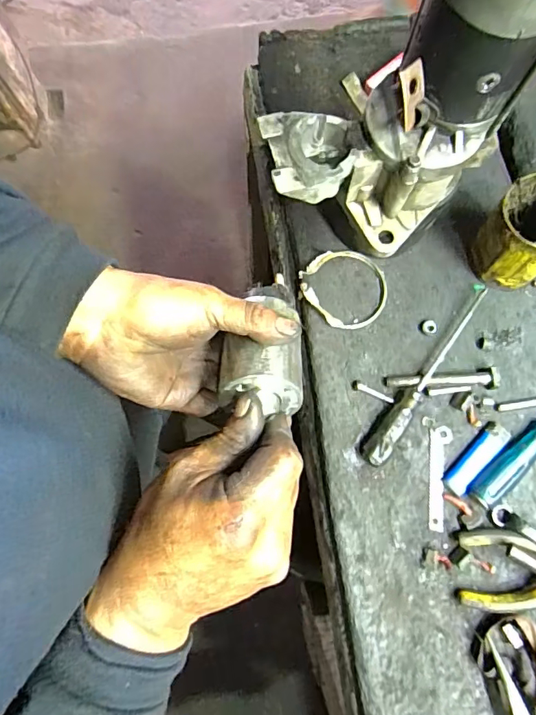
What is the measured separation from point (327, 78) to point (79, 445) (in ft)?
1.652

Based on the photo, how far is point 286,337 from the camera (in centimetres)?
30.8

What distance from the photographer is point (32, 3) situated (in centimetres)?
158.9

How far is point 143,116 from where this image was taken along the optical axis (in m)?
1.374

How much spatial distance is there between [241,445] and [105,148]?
130.6cm

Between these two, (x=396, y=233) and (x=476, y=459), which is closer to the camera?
(x=396, y=233)

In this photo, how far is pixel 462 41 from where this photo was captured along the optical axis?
0.279 meters

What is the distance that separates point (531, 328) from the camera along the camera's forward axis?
0.487 m

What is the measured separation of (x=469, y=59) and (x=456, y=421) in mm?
322

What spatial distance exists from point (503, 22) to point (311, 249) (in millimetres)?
294

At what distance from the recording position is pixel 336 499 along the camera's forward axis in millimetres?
468

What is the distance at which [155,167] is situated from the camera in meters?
1.340

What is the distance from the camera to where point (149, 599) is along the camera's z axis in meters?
0.270

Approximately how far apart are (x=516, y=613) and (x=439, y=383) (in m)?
0.205

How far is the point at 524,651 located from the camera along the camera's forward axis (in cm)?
42.9

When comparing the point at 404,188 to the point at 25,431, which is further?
the point at 404,188

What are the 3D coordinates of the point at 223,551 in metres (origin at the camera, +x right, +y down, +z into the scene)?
(-0.021, 0.094, 0.248)

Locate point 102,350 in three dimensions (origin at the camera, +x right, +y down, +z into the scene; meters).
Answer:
(-0.099, -0.005, 0.298)

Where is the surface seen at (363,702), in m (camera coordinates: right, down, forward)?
(0.083, 0.294, 0.440)

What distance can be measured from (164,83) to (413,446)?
1.346m

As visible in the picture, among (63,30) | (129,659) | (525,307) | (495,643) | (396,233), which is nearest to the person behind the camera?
(129,659)

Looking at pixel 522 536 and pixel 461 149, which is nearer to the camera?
pixel 461 149

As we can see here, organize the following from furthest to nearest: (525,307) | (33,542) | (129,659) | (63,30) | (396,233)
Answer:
(63,30), (525,307), (396,233), (129,659), (33,542)
